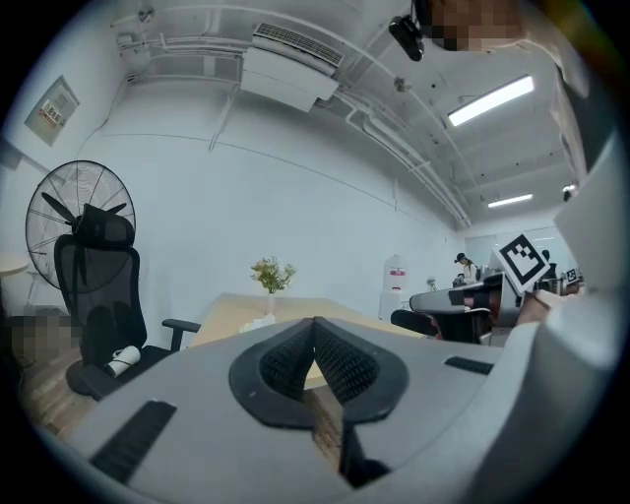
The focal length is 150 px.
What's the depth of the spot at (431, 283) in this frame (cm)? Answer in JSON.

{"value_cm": 260.2}

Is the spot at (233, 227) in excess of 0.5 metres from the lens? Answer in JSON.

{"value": true}

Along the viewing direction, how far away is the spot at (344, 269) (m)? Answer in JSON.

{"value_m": 1.627}

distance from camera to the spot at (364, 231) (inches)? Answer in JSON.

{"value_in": 71.6}

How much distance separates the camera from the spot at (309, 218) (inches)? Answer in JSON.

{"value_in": 58.8}

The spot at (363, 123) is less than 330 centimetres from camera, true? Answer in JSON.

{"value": true}

